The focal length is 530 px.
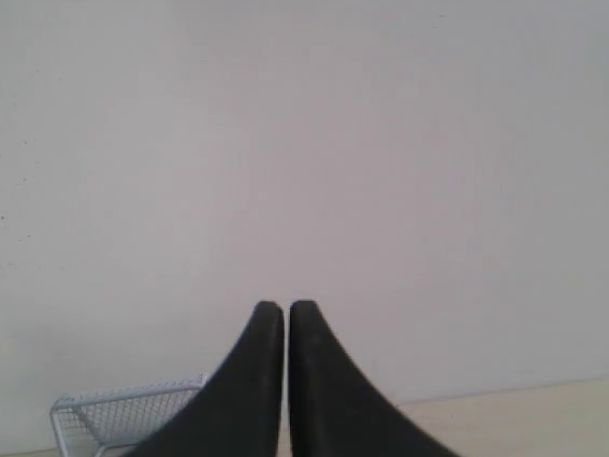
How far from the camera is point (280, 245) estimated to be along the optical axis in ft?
2.247

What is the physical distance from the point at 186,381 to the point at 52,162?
317 mm

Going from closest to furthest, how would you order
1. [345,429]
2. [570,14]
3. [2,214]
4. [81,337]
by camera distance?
[345,429], [570,14], [2,214], [81,337]

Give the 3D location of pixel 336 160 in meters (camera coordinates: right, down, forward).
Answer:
(0.040, -0.084, 0.650)

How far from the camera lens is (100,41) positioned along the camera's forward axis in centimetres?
60.9

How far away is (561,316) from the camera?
2.339 ft

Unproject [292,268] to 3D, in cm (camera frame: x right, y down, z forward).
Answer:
(-1.6, 5.2, 69.5)

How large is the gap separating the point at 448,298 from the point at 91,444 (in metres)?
0.535

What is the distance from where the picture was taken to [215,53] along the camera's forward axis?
61.2 cm

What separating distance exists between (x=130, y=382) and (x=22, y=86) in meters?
0.415

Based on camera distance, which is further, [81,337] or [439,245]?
[81,337]

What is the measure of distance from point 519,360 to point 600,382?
4.38 inches

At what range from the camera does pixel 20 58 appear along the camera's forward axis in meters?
0.615

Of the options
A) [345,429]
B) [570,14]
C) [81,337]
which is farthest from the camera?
[81,337]

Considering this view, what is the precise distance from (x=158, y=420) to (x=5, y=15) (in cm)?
55.7

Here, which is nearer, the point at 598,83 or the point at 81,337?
the point at 598,83

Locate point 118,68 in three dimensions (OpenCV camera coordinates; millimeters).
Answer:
(-221, -191, 618)

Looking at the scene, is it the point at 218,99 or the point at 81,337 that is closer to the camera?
the point at 218,99

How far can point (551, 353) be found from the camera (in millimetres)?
730

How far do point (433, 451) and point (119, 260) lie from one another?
26.68 inches

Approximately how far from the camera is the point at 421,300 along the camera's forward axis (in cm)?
70.8

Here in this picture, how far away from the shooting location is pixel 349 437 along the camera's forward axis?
0.069 metres

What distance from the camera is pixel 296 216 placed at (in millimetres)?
673
